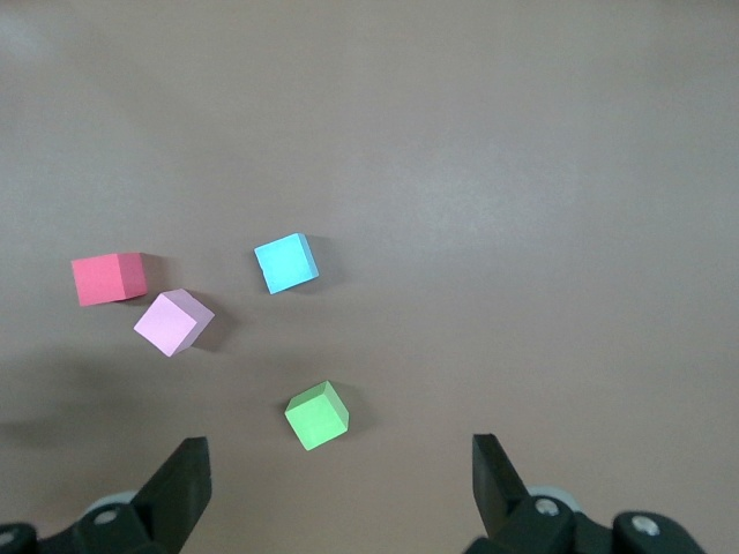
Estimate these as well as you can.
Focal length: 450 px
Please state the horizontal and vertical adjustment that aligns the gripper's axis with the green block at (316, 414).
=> It's 5.7 centimetres left and 16.2 centimetres down.
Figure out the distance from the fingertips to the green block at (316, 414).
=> I'd put it at 43.0 centimetres.
